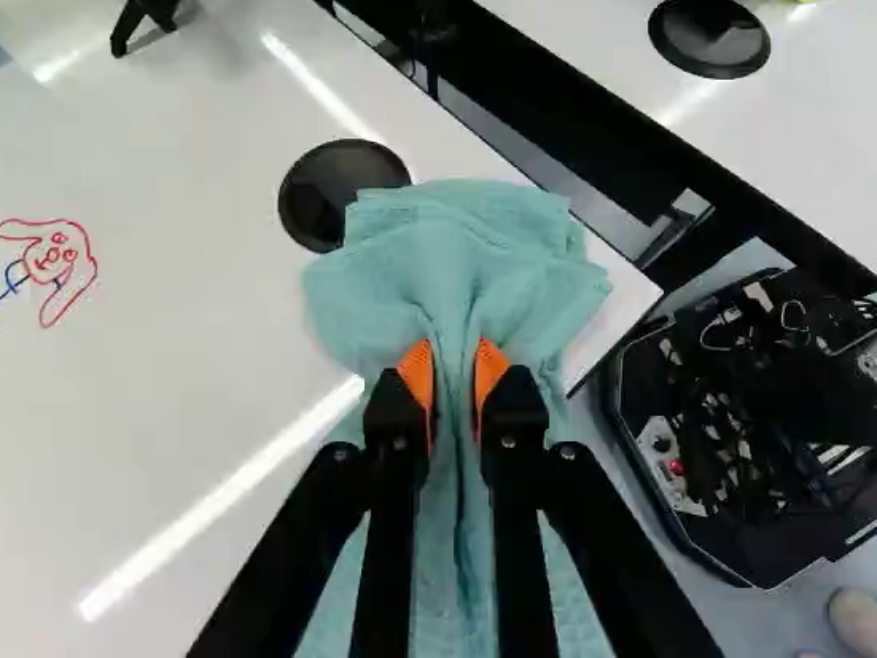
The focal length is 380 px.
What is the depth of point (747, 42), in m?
0.273
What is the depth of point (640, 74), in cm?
27.1
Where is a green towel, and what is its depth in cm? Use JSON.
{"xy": [476, 266], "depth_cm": 20.5}
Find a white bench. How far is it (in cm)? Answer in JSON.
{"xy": [164, 418], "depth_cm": 20.9}
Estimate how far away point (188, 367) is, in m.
0.218
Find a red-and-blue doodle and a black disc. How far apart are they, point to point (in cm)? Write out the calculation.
Red-and-blue doodle: pixel (56, 258), depth: about 24.5 cm
Black disc: pixel (315, 206), depth: about 24.9 cm
Gap in the image plane: about 17.4 cm
Depth gap = 24.9 - 24.5 = 0.4 cm
Straight-line distance = sqrt(gap in the image plane^2 + depth gap^2) = sqrt(17.4^2 + 0.4^2) = 17.4 cm
